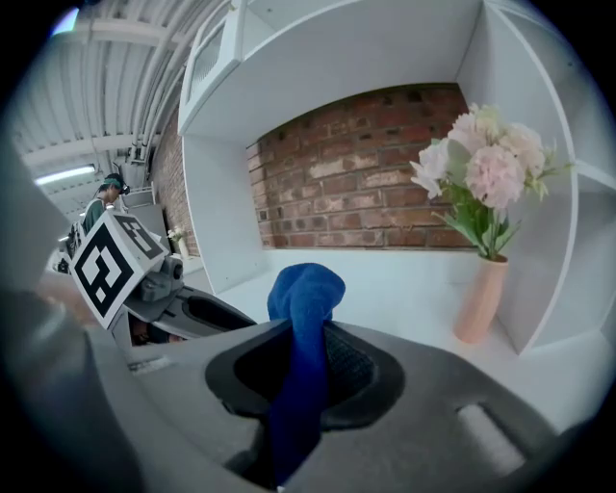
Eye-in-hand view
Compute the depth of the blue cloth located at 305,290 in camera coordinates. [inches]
Approx. 4.3 inches.
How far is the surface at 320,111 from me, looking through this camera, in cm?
Approx. 37.7 centimetres.
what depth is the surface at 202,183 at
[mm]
Approx. 356 millimetres.
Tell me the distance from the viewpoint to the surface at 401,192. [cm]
Approx. 35.0 centimetres.
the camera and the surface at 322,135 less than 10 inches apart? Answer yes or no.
No.
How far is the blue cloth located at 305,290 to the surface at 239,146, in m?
Approx. 0.588 metres.
